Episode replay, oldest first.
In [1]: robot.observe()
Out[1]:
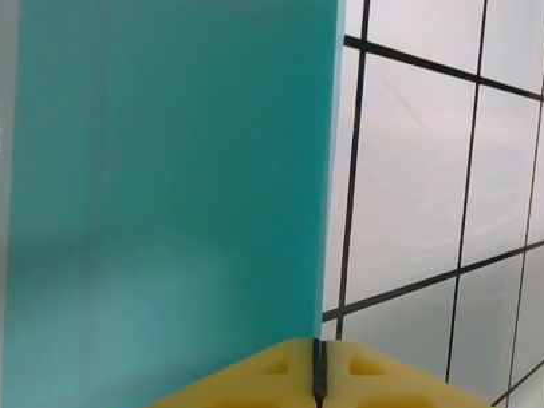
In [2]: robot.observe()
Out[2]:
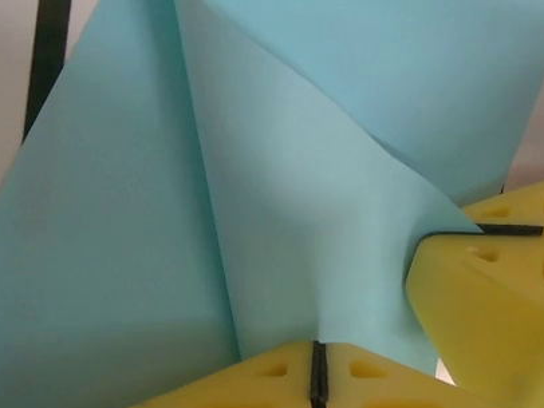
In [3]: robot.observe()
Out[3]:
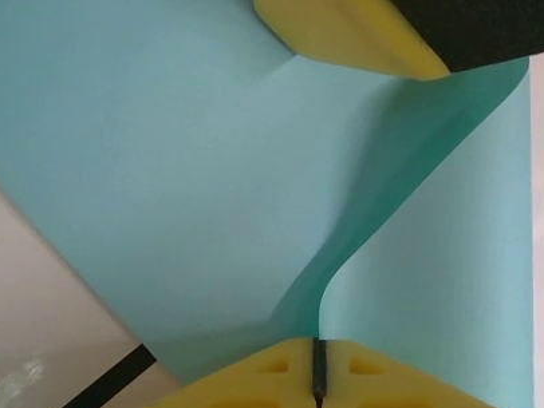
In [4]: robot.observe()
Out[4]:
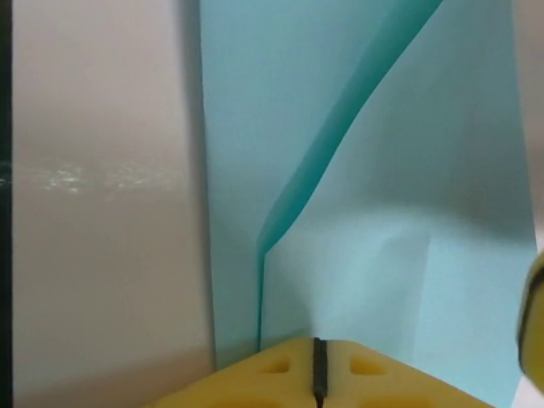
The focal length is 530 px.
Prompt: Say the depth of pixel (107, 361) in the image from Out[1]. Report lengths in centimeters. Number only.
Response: 13.6

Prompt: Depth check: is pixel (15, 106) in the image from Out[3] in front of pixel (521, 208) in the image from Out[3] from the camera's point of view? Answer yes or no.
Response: Yes.

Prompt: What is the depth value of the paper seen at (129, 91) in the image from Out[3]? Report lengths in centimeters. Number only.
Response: 9.9

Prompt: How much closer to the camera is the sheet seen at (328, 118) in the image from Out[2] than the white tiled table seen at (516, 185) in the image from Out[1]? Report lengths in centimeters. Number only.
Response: 22.5

